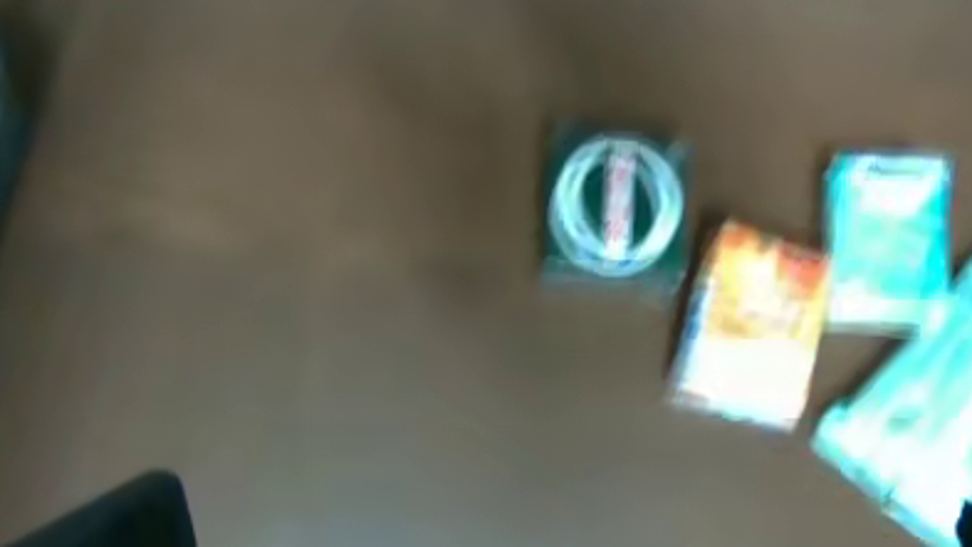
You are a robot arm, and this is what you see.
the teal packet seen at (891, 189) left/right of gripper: Right
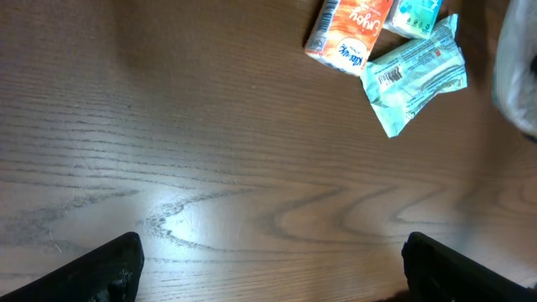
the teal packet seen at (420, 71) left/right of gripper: Right
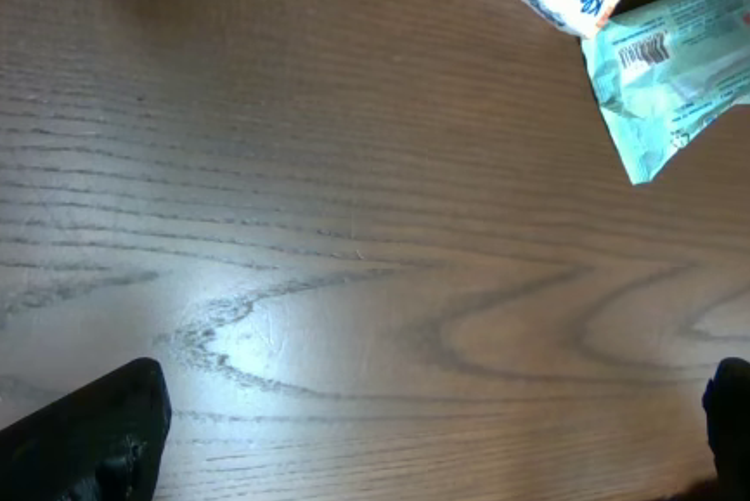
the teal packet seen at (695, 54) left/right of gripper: Right
